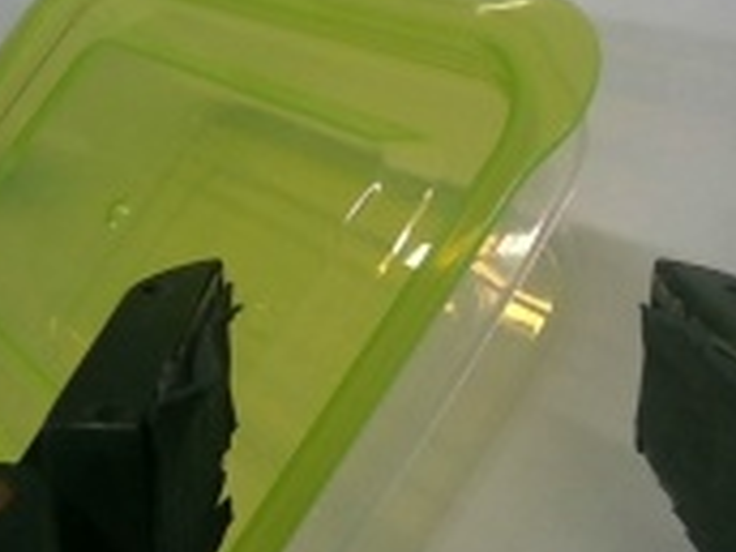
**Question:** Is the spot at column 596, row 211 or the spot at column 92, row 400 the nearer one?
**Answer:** spot at column 92, row 400

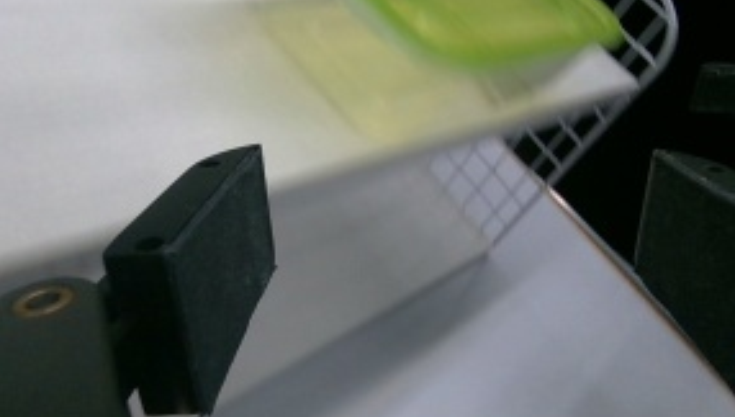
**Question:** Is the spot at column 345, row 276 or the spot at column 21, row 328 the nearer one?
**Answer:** spot at column 21, row 328

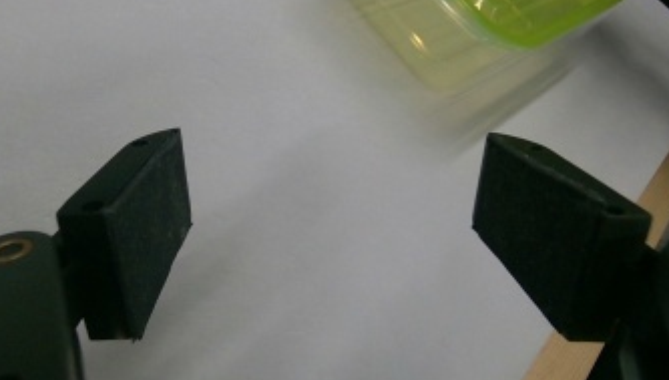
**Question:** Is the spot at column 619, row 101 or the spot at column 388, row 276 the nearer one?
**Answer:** spot at column 388, row 276

